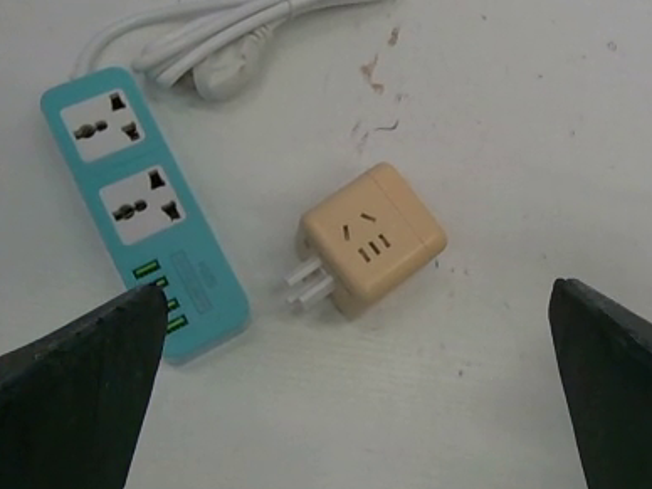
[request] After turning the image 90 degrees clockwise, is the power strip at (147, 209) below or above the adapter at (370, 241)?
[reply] Above.
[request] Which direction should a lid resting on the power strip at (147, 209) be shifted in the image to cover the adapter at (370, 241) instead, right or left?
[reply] Right.
